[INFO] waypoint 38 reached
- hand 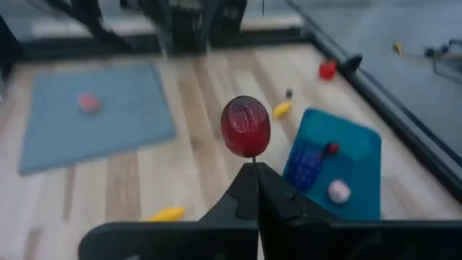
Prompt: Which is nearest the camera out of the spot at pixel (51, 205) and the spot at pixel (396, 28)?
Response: the spot at pixel (51, 205)

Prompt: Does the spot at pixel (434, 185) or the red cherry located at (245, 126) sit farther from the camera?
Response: the spot at pixel (434, 185)

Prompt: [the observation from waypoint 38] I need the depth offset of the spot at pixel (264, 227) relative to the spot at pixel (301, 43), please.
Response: -23.4 inches

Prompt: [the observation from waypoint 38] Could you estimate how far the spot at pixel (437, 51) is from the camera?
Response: 105.0 inches

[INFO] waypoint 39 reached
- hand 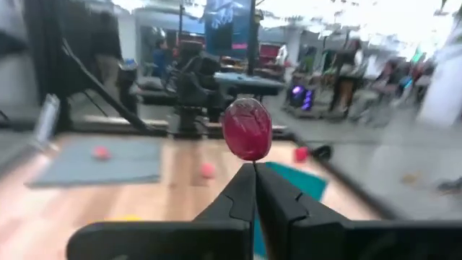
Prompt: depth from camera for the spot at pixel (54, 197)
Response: 15.9 inches

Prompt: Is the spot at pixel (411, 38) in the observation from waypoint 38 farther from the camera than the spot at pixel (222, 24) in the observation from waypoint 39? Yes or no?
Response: yes

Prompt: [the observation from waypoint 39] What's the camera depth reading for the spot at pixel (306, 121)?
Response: 180.8 inches

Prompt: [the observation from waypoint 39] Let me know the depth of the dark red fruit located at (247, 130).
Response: 4.0 inches

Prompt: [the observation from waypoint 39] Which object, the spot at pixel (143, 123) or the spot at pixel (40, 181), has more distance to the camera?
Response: the spot at pixel (143, 123)

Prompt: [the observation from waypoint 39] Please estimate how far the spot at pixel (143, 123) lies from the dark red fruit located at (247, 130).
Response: 27.0 inches

